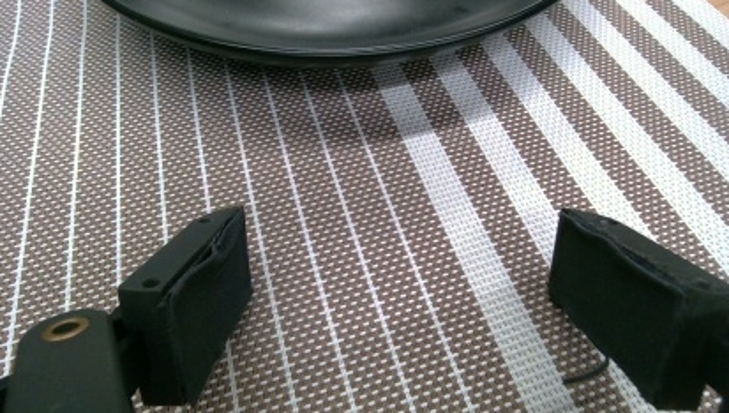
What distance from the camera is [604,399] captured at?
0.288 feet

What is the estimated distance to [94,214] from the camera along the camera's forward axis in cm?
11.1

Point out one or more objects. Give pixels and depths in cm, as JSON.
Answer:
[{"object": "black plate", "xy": [329, 23], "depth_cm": 14.6}]

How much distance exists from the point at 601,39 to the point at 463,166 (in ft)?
0.288

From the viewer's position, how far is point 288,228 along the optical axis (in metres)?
0.109

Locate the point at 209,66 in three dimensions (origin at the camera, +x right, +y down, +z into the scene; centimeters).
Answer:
(-5.8, -5.2, 14.1)

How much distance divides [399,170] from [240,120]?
0.056 metres

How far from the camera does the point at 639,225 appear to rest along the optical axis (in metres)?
0.110

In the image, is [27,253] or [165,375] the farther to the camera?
[27,253]

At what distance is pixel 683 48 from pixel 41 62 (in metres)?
0.245

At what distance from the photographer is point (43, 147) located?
123 mm

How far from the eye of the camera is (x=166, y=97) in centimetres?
13.3

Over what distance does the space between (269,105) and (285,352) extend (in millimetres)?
82

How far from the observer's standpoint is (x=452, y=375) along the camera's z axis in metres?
0.091

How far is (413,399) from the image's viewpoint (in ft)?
0.288

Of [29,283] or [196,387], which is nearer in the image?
[196,387]

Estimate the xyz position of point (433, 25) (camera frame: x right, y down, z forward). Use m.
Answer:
(0.025, -0.066, 0.138)

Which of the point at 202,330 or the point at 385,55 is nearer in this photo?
the point at 202,330
